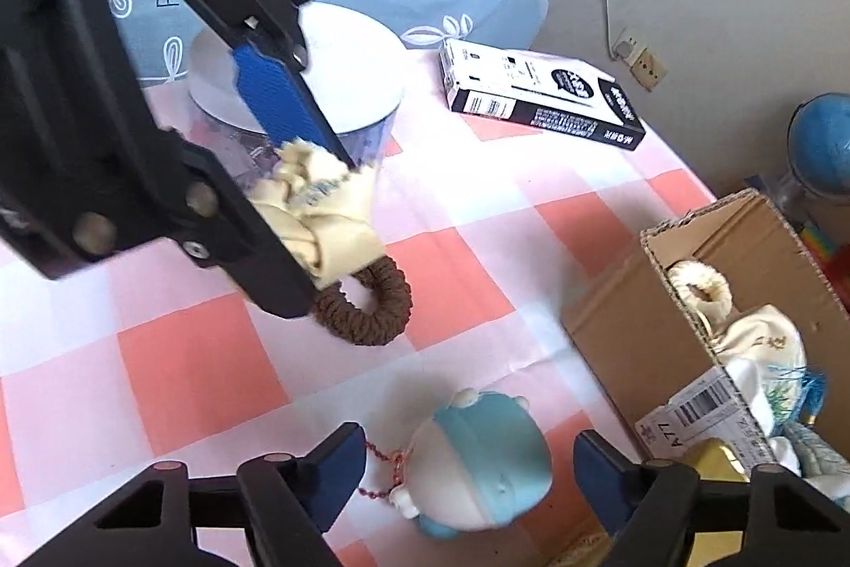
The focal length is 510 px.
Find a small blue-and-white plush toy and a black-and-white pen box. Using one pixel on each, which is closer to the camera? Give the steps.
Small blue-and-white plush toy: at (481, 465), depth ≈ 14.6 cm
Black-and-white pen box: at (543, 97), depth ≈ 32.3 cm
Depths: 14.6 < 32.3
Closer: small blue-and-white plush toy
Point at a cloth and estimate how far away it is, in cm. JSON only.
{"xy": [331, 240], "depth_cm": 12.9}
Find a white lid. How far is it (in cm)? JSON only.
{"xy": [351, 77], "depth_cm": 18.5}
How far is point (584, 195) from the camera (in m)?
0.311
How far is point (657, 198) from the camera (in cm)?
34.1
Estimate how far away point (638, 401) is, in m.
0.212
